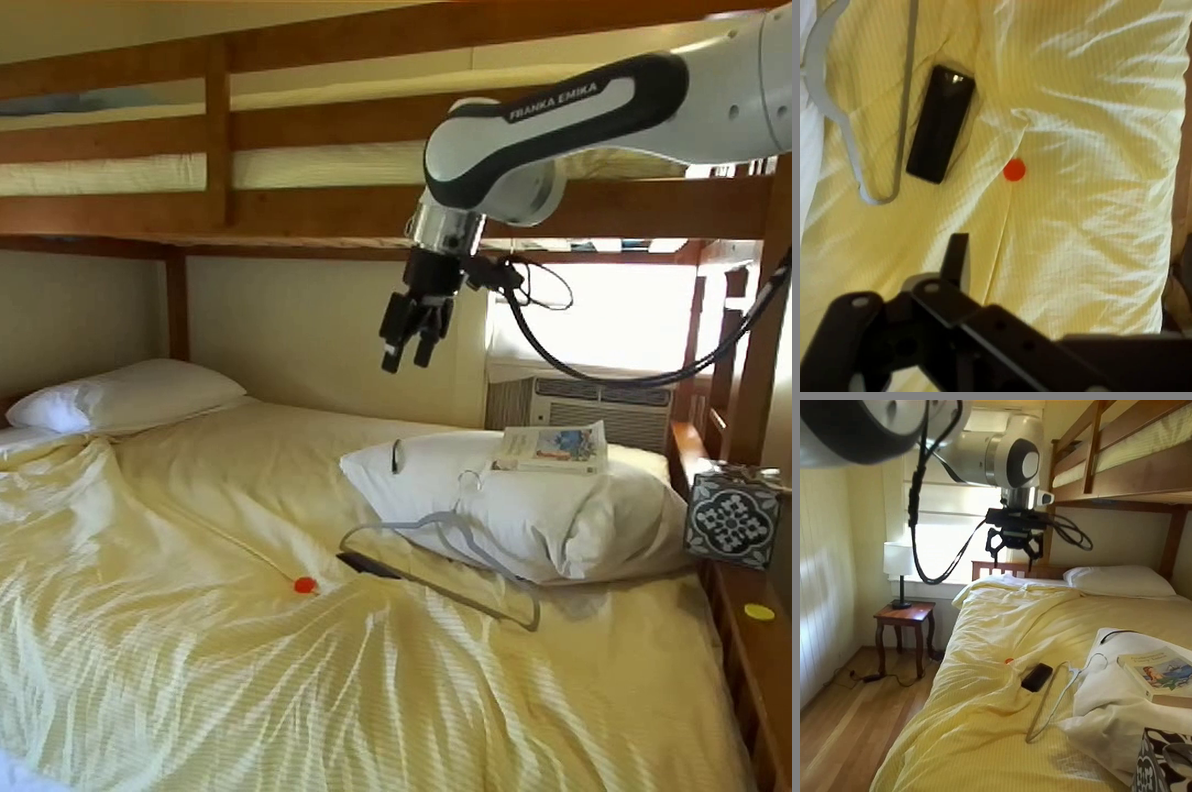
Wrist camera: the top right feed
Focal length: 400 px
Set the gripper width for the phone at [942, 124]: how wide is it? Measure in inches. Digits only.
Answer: 2.2
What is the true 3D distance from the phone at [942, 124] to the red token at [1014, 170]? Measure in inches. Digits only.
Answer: 4.8
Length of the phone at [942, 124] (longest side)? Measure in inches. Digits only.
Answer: 6.2
